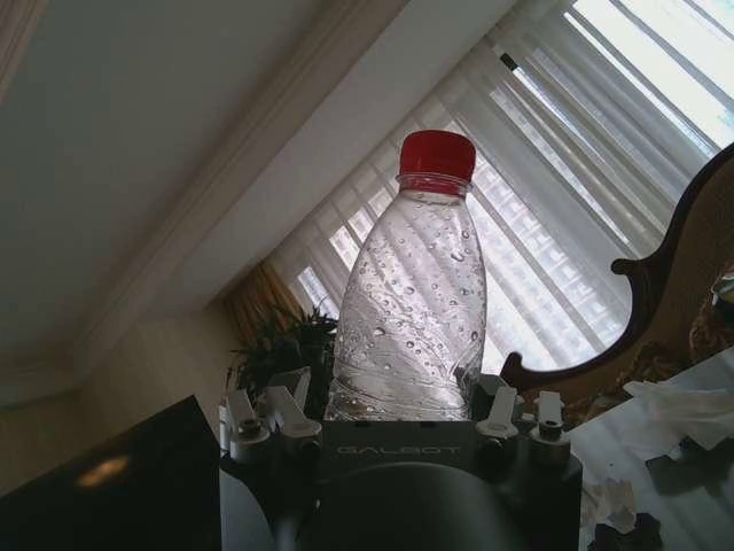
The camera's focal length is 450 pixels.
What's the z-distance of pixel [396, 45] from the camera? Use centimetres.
191.8
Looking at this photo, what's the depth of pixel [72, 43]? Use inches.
54.7
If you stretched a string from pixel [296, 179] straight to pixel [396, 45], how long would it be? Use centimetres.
83.0
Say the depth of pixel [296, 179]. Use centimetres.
238.3
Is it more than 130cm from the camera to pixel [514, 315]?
yep
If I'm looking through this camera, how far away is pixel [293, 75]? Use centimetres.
197.0
